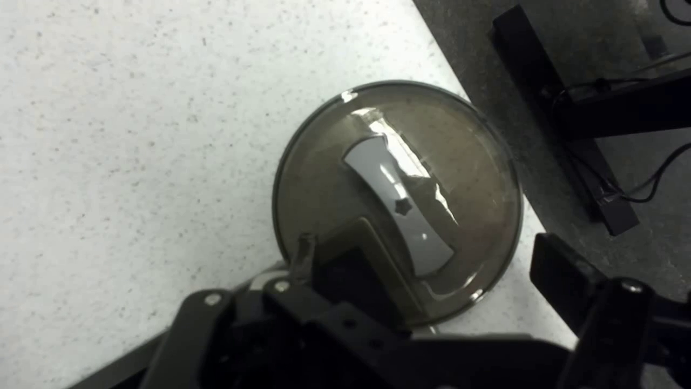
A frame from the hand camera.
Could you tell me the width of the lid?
11.1 centimeters
